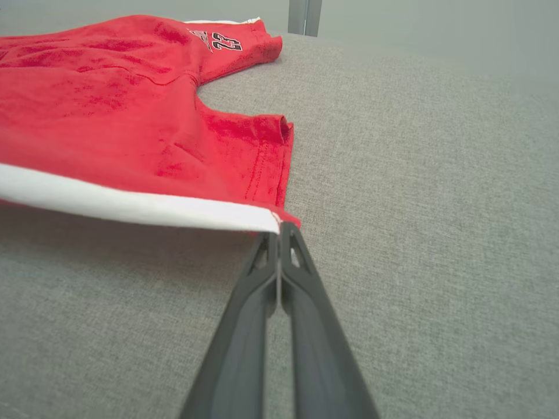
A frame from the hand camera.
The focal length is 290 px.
Kindly provide the distance between the surface at (175, 170) and the surface at (137, 310). [centimetres]
Answer:
7.5 cm.
How far is the surface at (222, 133) located from the surface at (517, 135) (centimetres)?
Answer:
23.9 cm.
Say the depth of the surface at (410, 311). [centimetres]
Answer:
14.0 cm.
how far away is the surface at (410, 311) from the surface at (415, 81)
[centimetres]
Answer:
24.3 cm.
Depth estimate for the surface at (415, 81), please. [centimetres]
Answer:
28.9 cm.
